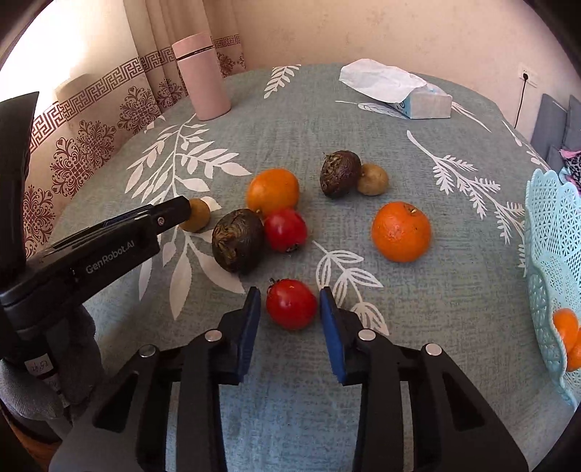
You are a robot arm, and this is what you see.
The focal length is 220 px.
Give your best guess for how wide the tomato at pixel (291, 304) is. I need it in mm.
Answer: About 26 millimetres.
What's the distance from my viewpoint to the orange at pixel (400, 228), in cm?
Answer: About 11.8 centimetres.
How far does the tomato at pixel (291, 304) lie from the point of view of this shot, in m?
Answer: About 0.109 metres.
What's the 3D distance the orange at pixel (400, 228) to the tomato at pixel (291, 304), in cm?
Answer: About 7.5 centimetres.
